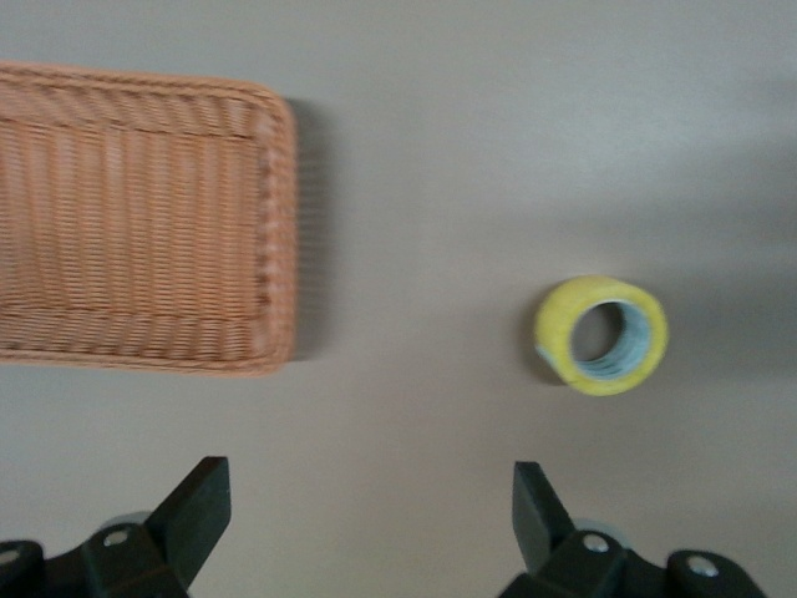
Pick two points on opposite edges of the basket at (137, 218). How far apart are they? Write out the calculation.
Actual size ≈ 24.2 cm
Edge pixels: (140, 366), (153, 75)
Size in pixels = √((153 - 140)² + (366 - 75)²) = 291 px
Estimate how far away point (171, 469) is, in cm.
51.3
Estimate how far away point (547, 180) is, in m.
0.461
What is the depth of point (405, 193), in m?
0.458
